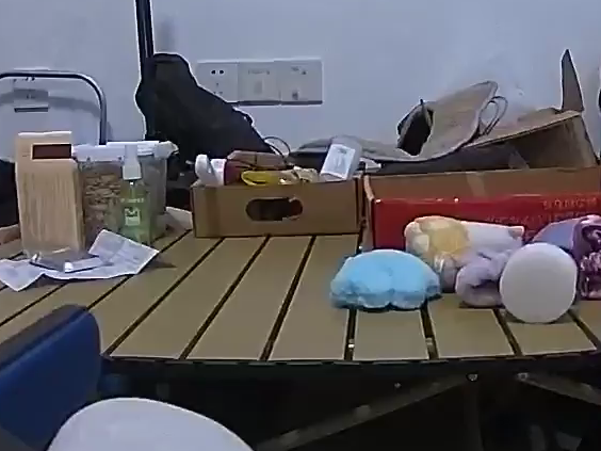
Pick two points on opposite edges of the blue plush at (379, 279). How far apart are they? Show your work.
True span ≈ 9.1 cm
Endpoints: (333, 279), (438, 279)
Span in pixels = 438 − 333 = 105 px
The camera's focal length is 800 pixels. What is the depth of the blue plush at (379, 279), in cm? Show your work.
Distance = focal length × true span ÷ span in pixels = 800 × 9.1 ÷ 105 = 69.3 cm
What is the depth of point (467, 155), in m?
1.12
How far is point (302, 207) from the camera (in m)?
1.01
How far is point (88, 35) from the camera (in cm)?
162.8
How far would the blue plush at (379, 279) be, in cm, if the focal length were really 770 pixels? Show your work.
Distance = focal length × true span ÷ span in pixels = 770 × 9.1 ÷ 105 = 66.7 cm
